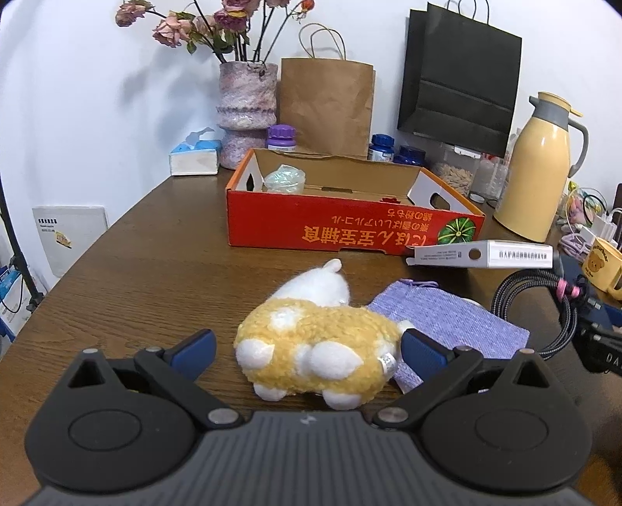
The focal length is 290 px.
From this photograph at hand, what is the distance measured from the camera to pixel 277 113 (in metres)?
0.599

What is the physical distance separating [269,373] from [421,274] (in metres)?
0.239

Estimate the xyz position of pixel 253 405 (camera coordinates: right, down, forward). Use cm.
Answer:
(-3.7, 9.6, 17.2)

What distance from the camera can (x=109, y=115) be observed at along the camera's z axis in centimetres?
59.4

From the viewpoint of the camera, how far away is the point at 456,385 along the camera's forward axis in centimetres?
7.1

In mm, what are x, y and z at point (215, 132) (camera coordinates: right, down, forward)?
(-221, -302, 617)

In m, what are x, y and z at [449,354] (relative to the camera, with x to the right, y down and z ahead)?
(0.053, 0.036, 0.096)

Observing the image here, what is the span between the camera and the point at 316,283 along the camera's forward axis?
8.22 inches

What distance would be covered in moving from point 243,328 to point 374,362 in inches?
3.03

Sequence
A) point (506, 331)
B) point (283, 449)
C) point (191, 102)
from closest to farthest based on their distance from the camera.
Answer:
point (283, 449), point (506, 331), point (191, 102)

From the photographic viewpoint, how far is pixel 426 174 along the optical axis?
488 millimetres

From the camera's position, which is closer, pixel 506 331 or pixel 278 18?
pixel 506 331

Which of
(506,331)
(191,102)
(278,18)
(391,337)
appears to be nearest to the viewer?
(391,337)

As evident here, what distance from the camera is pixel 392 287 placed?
25.6cm

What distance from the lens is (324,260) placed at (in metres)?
0.326

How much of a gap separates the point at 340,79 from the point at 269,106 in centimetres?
16.0

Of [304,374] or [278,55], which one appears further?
[278,55]

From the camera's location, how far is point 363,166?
0.506 meters

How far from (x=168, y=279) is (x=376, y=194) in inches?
15.99

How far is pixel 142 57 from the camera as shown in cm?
51.9

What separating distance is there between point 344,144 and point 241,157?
0.732 ft

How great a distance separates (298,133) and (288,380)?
56.3 centimetres
